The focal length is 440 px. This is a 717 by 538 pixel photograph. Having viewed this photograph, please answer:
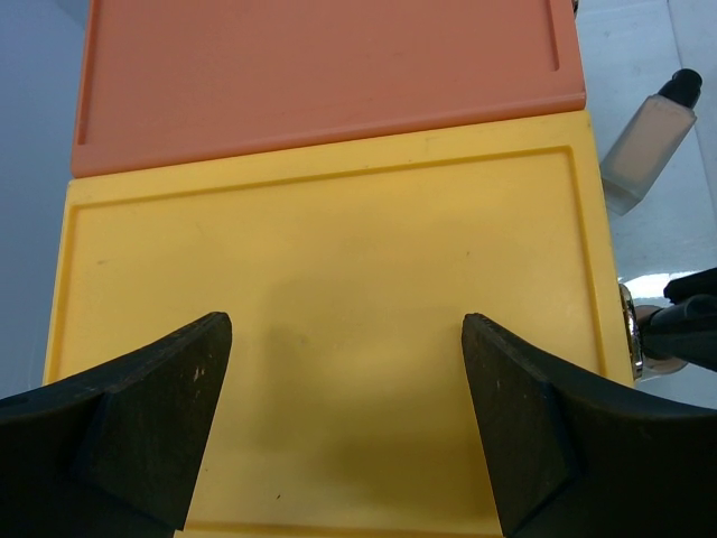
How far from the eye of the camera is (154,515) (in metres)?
0.097

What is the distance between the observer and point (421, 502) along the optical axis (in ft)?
0.493

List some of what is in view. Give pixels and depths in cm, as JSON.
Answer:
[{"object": "black cap", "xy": [681, 87], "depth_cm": 27.6}]

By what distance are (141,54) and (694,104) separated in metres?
0.327

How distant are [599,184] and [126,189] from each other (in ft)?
0.652

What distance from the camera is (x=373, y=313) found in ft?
0.552

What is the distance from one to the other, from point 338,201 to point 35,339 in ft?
0.981

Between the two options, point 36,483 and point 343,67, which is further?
point 343,67

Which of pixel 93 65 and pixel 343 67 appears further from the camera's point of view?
pixel 93 65

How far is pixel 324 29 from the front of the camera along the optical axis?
0.197 m

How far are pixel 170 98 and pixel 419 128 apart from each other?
4.74 inches

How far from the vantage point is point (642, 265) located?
0.357m

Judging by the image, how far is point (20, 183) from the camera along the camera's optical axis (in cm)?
34.3

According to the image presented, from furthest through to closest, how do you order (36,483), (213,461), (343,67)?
(343,67) > (213,461) > (36,483)

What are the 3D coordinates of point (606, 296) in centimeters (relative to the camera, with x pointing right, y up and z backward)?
(8.3, -0.7, -14.7)

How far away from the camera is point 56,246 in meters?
0.366

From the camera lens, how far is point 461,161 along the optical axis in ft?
0.561

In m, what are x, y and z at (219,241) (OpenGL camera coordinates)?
(-0.061, 0.014, -0.188)
